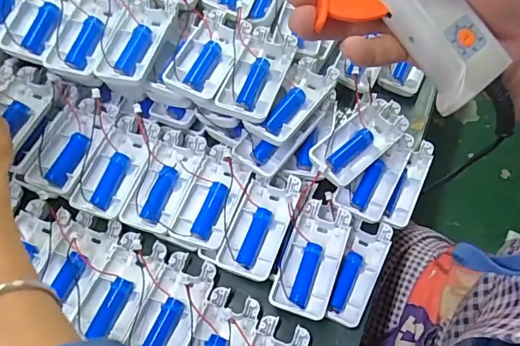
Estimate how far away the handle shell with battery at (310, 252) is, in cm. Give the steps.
Edge pixels: (327, 205), (290, 312)
Actual size ≈ 9.4 cm
Size in the image = √((327 - 290)² + (312 - 205)²) = 113 px
Focal length ≈ 440 px
Distance = focal length × actual size / size in the image = 440 × 9.4 / 113 = 36.6 cm
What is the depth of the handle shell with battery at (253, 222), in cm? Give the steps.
Edge pixels: (290, 176), (251, 279)
Actual size ≈ 9.4 cm
Size in the image = √((290 - 251)² + (279 - 176)²) = 110 px
Distance = focal length × actual size / size in the image = 440 × 9.4 / 110 = 37.6 cm
